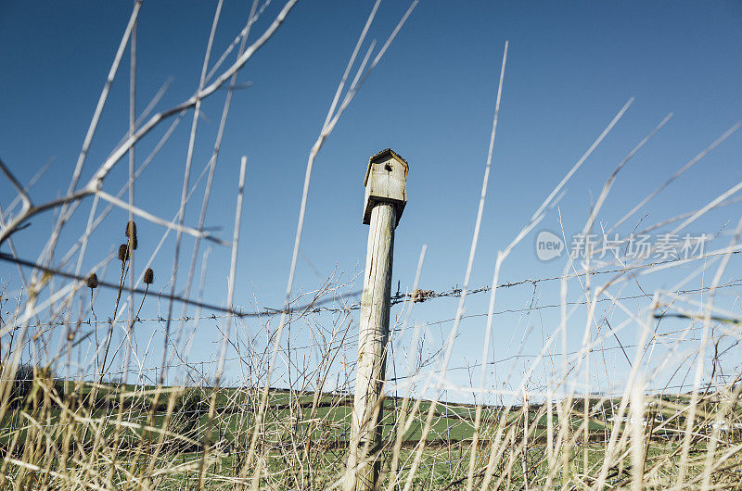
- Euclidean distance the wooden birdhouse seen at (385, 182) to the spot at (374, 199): 0.07 metres
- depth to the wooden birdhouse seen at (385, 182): 1.72 metres
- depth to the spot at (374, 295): 1.55 metres
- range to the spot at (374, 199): 1.70 metres
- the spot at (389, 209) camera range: 1.69 metres
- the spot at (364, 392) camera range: 1.40 metres
